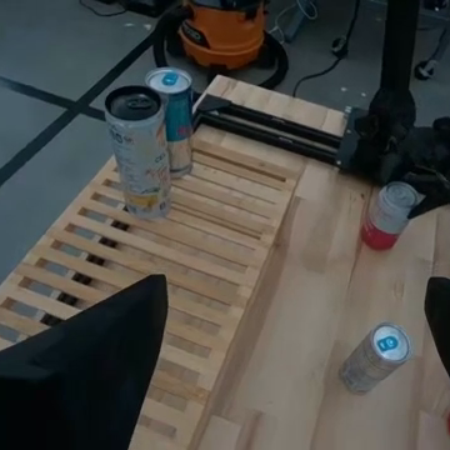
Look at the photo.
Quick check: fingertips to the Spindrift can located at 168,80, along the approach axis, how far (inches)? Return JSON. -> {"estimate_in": 16}
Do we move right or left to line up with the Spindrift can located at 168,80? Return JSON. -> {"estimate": "left"}
